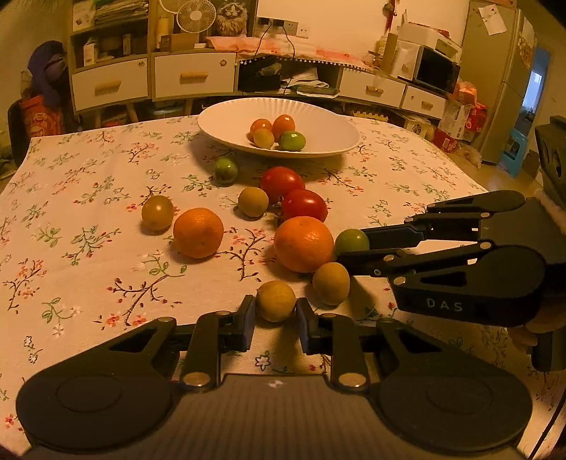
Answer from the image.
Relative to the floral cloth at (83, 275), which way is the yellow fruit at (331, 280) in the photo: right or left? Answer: right
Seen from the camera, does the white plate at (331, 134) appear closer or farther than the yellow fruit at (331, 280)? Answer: farther
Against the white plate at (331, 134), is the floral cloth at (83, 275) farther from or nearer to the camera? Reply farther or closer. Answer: closer
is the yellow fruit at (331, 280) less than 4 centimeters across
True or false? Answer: true
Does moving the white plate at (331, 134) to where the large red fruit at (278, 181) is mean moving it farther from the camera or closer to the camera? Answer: closer
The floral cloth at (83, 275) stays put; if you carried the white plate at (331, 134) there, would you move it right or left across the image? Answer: left
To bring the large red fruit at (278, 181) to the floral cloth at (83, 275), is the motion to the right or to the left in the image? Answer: left
